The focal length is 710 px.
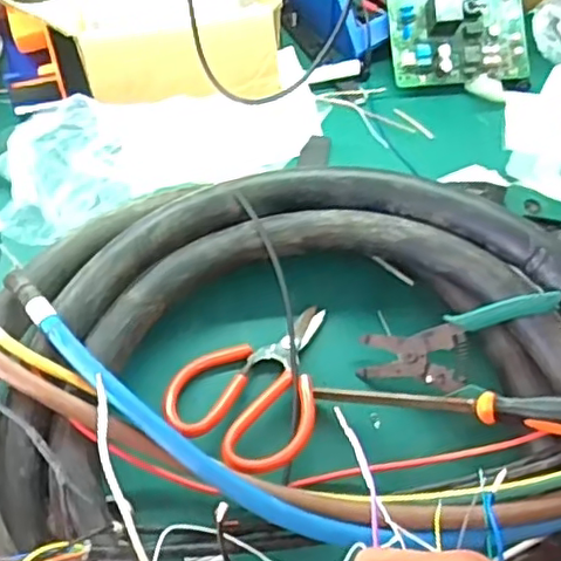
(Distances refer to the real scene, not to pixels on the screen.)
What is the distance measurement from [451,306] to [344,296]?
0.323ft

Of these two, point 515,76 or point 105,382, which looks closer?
point 105,382

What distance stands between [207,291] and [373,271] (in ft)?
0.526

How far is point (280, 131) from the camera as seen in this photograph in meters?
0.771

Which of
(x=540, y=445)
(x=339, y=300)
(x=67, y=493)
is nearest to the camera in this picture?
(x=67, y=493)

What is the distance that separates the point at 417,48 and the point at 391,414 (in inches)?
17.06

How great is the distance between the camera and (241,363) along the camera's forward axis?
0.623m

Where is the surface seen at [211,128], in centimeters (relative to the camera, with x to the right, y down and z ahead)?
(-7.3, -16.1, 75.5)

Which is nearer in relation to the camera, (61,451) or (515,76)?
(61,451)

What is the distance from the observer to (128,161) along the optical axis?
75.7 cm

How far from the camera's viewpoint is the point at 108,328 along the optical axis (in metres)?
0.585

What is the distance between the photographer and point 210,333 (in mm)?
673

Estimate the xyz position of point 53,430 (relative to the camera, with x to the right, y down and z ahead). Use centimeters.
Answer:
(-17.4, 11.5, 53.6)

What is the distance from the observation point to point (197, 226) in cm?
63.9

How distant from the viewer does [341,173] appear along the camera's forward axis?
0.643 meters

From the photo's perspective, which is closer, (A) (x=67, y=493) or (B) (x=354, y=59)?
(A) (x=67, y=493)

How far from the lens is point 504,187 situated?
0.713 metres

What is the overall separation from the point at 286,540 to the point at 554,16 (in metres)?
0.667

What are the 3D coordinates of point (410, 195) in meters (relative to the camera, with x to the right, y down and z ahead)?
(0.114, -0.075, 0.635)

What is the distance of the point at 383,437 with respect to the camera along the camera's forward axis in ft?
1.983

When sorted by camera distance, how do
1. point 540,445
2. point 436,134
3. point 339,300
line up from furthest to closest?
1. point 436,134
2. point 339,300
3. point 540,445

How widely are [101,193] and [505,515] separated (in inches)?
18.27

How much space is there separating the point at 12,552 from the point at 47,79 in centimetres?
52.2
